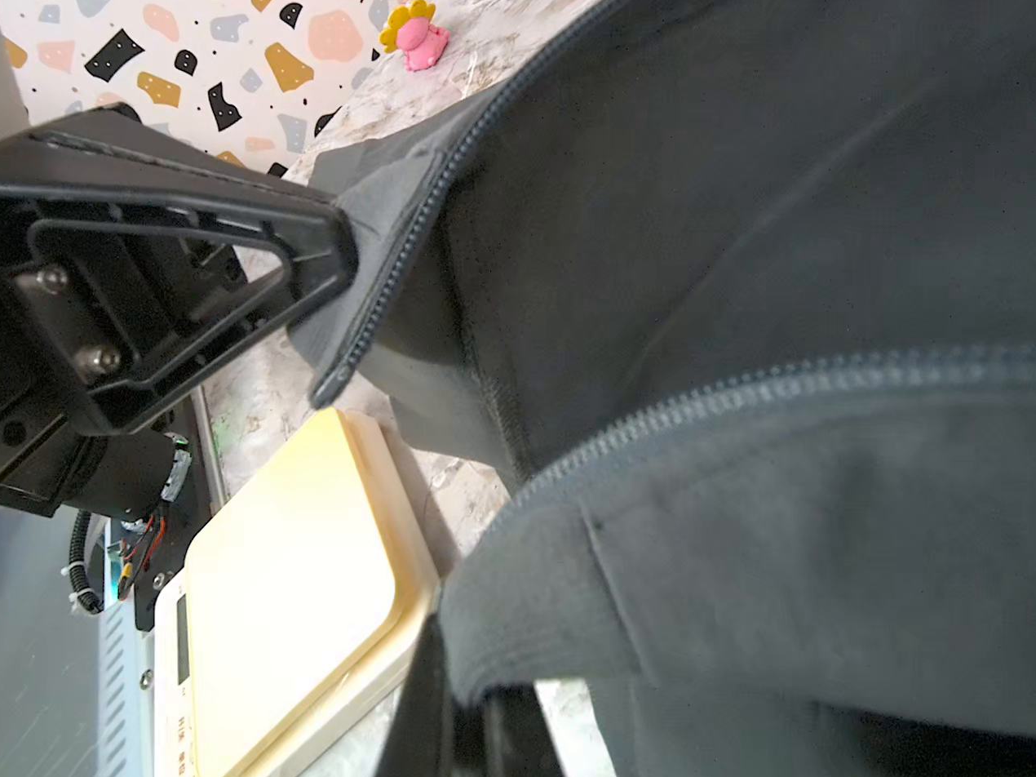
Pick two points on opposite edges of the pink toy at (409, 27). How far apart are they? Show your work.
Real size ≈ 5.4 cm
Opposite edges: (393, 12), (440, 56)
Apparent size = √((440 − 393)² + (56 − 12)²) = 64 px
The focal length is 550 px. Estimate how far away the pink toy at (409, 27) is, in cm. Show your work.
Distance = focal length × real size / apparent size = 550 × 5.4 / 64 = 46.4 cm
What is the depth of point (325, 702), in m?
0.23
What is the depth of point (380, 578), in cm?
23.3
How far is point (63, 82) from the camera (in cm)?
54.0
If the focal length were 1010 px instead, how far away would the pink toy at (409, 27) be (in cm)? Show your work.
Distance = focal length × real size / apparent size = 1010 × 5.4 / 64 = 85.2 cm
